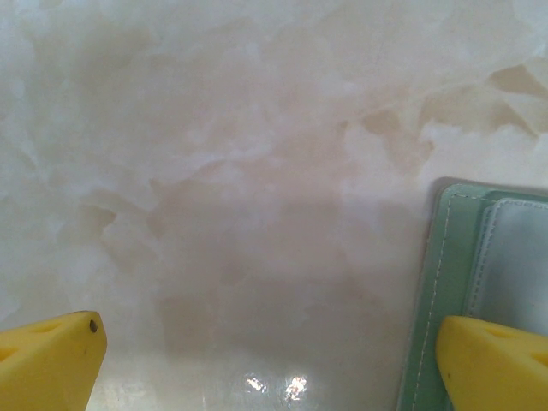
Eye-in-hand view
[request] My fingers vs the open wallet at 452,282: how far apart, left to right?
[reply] Right: 2.0 inches
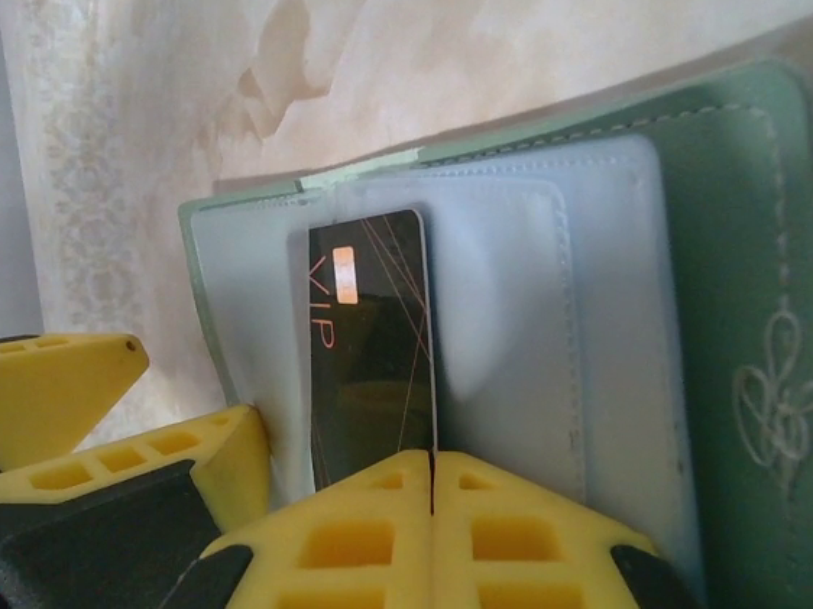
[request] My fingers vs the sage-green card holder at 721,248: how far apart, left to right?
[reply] Right: 1.2 inches
